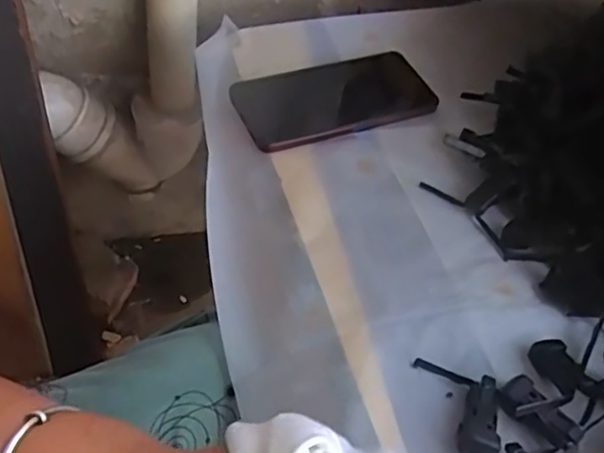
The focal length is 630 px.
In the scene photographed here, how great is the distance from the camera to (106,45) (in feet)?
2.227

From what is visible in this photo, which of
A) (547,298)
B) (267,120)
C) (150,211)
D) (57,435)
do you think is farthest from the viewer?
(150,211)

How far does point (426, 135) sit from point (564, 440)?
25.8cm

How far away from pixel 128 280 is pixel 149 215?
0.343 ft

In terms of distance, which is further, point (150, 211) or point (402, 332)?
point (150, 211)

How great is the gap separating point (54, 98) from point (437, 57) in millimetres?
386

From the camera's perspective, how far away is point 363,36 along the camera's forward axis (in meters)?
0.589

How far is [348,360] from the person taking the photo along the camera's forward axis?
385 millimetres

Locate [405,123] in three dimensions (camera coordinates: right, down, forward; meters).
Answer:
(0.085, -0.085, 0.525)

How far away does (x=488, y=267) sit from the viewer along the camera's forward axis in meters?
0.440

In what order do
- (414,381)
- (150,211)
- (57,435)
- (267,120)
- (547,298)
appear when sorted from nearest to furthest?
1. (57,435)
2. (414,381)
3. (547,298)
4. (267,120)
5. (150,211)

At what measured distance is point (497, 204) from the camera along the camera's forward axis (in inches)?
18.46

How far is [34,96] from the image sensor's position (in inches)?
23.77

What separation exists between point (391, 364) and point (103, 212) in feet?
2.030

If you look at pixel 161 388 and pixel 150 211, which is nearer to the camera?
pixel 161 388

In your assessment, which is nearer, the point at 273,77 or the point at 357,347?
the point at 357,347

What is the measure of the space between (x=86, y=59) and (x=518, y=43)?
0.446 metres

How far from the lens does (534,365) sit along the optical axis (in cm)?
39.3

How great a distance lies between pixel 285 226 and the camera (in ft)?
1.489

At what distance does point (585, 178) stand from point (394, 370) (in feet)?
0.690

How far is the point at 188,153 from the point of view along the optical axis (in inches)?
28.48

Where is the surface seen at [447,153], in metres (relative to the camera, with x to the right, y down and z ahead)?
(0.115, -0.057, 0.498)

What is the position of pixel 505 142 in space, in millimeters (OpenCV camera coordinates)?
(166, -68, 517)
